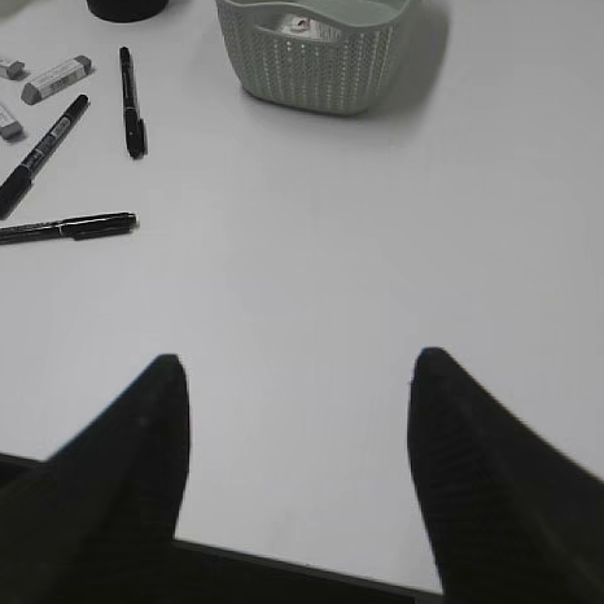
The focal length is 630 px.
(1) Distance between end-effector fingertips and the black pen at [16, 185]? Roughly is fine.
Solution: About 0.40 meters straight-line.
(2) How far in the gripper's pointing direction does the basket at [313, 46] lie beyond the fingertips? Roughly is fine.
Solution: Approximately 0.39 meters.
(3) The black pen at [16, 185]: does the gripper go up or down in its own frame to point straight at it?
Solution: In the gripper frame, the vertical direction toward the black pen at [16, 185] is down.
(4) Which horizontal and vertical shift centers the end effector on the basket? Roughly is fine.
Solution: Shift 0.02 meters to the right and 0.03 meters up.
